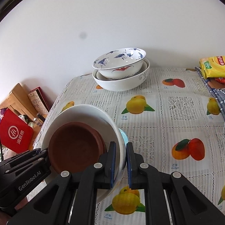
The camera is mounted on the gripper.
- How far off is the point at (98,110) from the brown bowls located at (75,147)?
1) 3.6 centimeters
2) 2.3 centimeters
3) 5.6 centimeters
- 3
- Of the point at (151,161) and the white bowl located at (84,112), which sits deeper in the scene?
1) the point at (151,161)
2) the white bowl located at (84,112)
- 1
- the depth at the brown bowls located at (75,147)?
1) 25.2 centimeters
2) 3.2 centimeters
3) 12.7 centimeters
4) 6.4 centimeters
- 3
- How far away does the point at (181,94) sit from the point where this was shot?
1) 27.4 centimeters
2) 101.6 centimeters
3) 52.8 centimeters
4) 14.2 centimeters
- 1
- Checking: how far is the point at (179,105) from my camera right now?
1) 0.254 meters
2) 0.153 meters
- 1
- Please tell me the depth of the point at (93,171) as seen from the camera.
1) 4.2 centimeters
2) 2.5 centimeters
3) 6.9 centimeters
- 3
